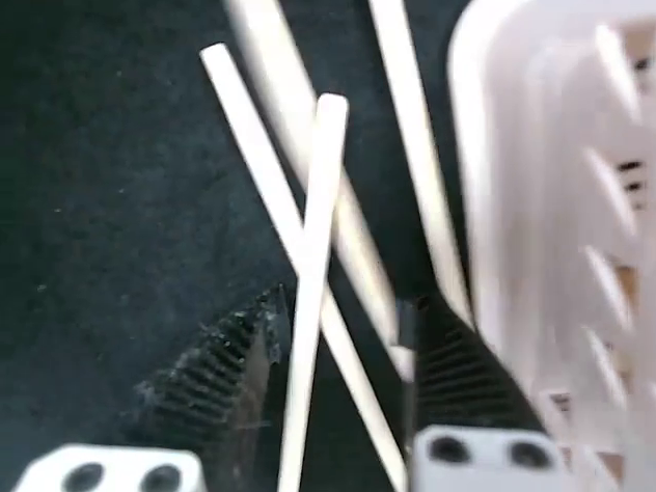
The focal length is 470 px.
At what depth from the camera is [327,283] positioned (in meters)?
0.12

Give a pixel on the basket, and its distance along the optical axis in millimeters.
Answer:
(536, 203), 112 millimeters

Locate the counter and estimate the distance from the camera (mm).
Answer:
[100, 203], 104 mm

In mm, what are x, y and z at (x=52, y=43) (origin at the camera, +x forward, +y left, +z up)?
(91, 54, 39)

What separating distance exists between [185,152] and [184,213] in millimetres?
14

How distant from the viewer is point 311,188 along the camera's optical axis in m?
0.11

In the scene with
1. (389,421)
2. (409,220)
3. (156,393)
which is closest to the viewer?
(156,393)

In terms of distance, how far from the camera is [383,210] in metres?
0.11

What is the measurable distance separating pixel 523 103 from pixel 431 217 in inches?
1.25

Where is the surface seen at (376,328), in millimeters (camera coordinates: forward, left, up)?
(125, -13, -22)

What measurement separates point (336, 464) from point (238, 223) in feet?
0.27

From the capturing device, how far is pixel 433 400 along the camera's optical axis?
89 millimetres

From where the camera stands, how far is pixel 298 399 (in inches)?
5.13

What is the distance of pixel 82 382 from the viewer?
12.1 centimetres

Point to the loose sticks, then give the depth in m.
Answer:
[311,256], 0.112 m

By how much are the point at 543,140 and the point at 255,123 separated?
0.06m

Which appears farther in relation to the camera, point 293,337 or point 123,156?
point 293,337

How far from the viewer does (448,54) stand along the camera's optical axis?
99 millimetres

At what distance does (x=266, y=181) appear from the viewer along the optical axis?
10.6cm

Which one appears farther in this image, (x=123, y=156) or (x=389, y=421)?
(x=389, y=421)
